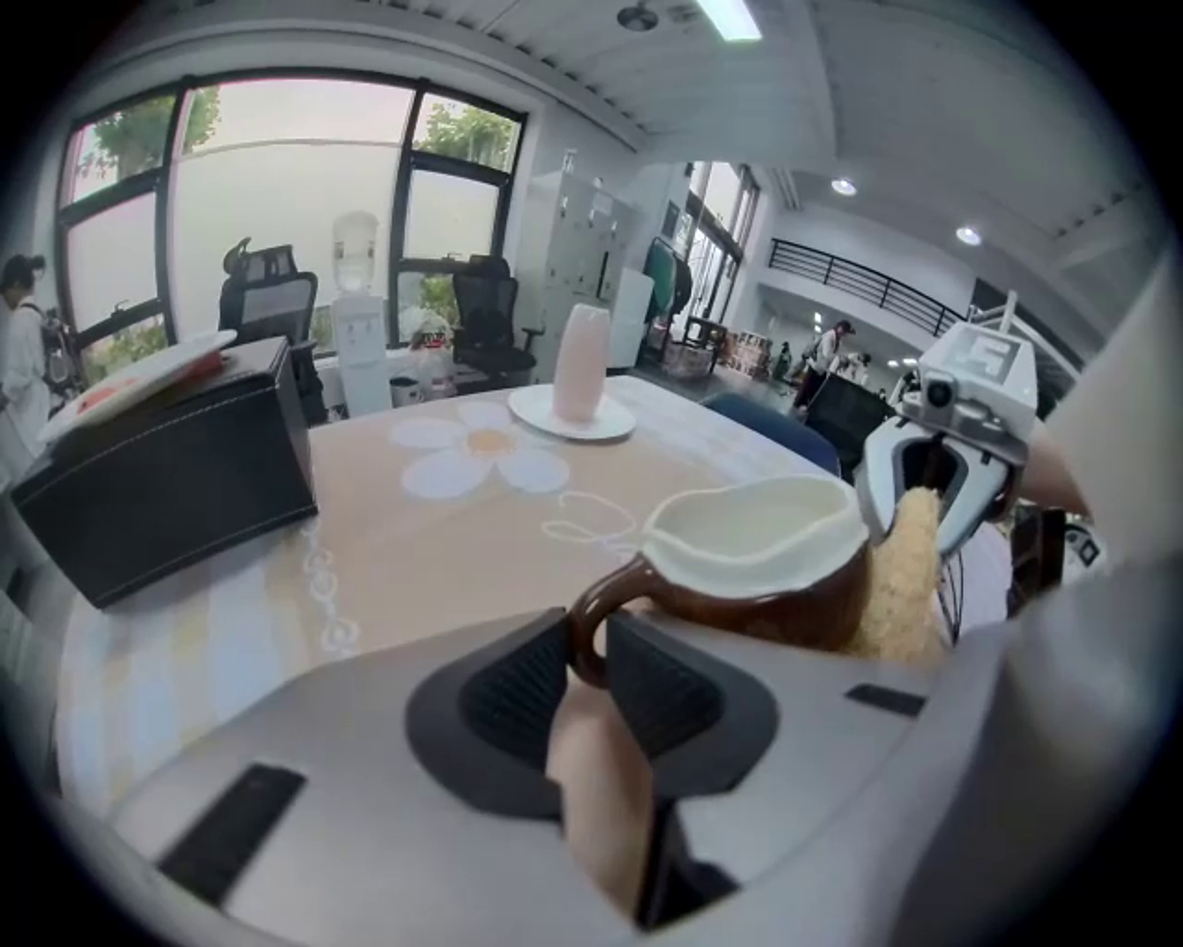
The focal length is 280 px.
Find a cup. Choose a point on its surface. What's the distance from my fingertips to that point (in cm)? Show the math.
Where the fingertips would meet: at (605, 601), depth: about 11.0 cm
Cup: at (581, 367), depth: about 29.2 cm
Forward = object depth - fingertip depth = 29.2 - 11.0 = 18.2 cm
Right of the fingertips: about -1.3 cm
Down from the fingertips: about -16.8 cm
Total distance = sqrt(forward^2 + right^2 + down^2) = sqrt(18.2^2 + (-1.3)^2 + (-16.8)^2) = 24.8 cm
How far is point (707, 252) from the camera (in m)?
3.39
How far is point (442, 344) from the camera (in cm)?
180.7
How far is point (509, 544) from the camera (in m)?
0.17
